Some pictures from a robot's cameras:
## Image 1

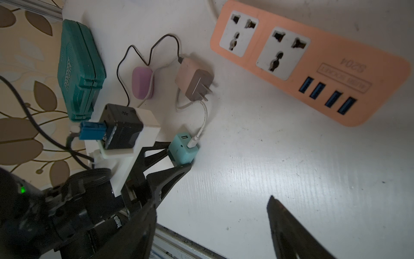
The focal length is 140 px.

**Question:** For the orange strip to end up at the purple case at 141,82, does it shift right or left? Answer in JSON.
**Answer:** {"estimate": "left"}

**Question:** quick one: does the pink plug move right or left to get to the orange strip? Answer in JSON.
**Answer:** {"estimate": "right"}

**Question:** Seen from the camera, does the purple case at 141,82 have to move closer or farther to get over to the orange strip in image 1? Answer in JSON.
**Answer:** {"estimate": "closer"}

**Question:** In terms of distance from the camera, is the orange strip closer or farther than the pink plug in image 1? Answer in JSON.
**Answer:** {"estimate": "closer"}

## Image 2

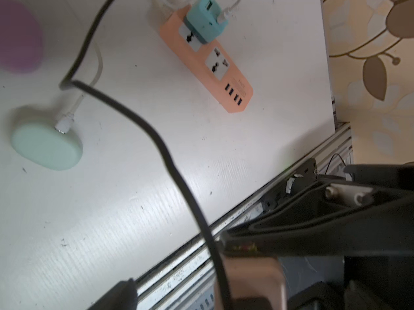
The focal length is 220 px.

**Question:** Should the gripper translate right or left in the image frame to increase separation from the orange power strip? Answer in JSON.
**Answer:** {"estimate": "right"}

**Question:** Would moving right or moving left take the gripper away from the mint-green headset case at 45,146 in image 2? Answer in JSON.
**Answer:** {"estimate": "right"}

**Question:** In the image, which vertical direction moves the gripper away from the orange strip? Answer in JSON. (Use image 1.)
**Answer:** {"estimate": "down"}

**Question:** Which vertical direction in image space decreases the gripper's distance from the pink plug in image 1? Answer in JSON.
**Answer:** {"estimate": "up"}

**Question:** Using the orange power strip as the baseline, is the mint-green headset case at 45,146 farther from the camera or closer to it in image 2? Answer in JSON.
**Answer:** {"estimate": "closer"}

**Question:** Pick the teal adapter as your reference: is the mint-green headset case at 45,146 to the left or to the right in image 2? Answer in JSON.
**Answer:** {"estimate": "left"}

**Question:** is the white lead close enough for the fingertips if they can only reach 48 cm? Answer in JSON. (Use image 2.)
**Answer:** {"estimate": true}

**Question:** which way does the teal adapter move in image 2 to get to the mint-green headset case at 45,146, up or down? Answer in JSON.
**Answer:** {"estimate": "down"}

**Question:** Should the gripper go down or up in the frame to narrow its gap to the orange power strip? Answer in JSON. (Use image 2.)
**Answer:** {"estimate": "up"}

